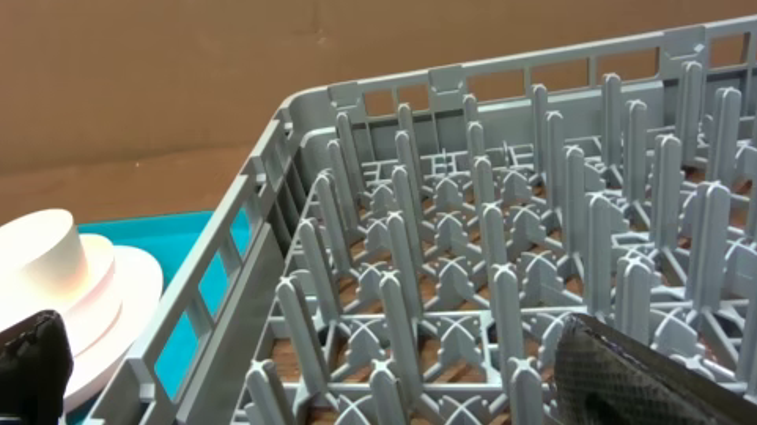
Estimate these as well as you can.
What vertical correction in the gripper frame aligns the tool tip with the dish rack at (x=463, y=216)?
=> Down: 145 mm
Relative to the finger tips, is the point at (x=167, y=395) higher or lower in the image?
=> Lower
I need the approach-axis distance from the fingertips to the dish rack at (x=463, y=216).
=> ~279 mm
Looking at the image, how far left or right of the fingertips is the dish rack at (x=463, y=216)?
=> Right: 120 mm
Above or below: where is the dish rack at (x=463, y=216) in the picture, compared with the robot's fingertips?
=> Above
